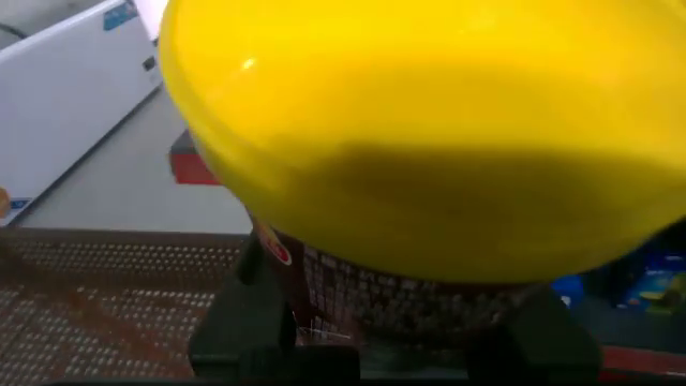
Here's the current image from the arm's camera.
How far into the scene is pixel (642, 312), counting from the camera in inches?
roughly 28.7 inches
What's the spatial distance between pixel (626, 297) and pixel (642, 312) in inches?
roughly 2.0 inches
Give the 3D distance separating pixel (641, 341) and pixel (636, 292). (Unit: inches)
roughly 3.7 inches
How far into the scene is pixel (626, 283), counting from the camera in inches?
roughly 28.4 inches
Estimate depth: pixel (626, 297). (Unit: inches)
roughly 28.6 inches
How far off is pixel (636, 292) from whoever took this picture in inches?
roughly 28.1 inches
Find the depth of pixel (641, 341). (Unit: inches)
roughly 27.4 inches
